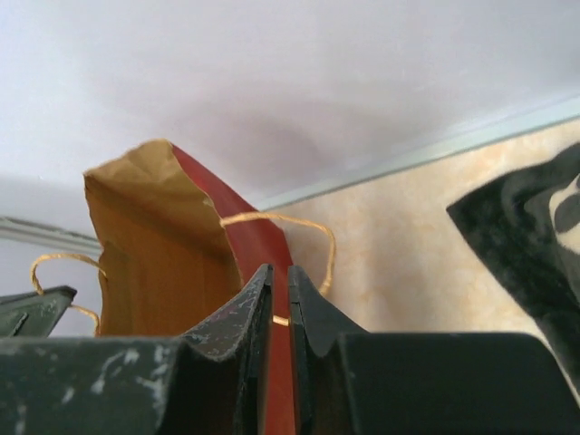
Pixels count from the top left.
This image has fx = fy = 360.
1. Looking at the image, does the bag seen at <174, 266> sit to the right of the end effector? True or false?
false
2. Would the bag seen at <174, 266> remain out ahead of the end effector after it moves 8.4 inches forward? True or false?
false
